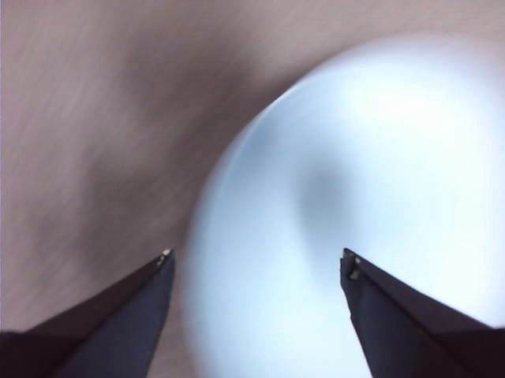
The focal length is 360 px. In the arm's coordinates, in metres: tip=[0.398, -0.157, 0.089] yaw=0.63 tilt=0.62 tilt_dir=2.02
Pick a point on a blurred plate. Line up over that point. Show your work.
Blurred plate: at (354, 221)
Going straight down, the gripper lands at: (243, 267)
Gap right in the picture: about 0.065 m
Gap up in the picture: about 0.026 m
Picture right, in the arm's axes = (cos(yaw), sin(yaw)) = (cos(0.63), sin(0.63)) = (0.808, 0.589)
Picture up, in the arm's axes = (-sin(yaw), cos(yaw)) = (-0.589, 0.808)
Move = gap right * picture right + gap up * picture up = 0.065 * (0.808, 0.589) + 0.026 * (-0.589, 0.808) = (0.037, 0.059) m
Target = tip + move = (0.398, -0.157) + (0.037, 0.059) = (0.435, -0.098) m
Length of the move = sqrt(0.037^2 + 0.059^2) = 0.070 m
Lined up to begin with (within 0.02 m)? 0.070 >= 0.02, so no
